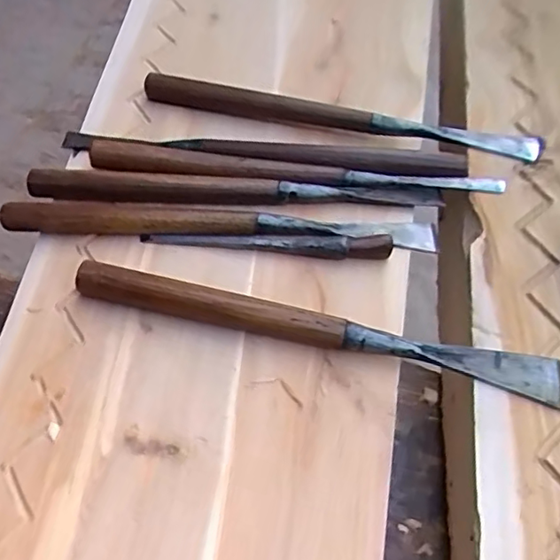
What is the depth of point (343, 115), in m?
0.378
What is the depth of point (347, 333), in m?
0.290
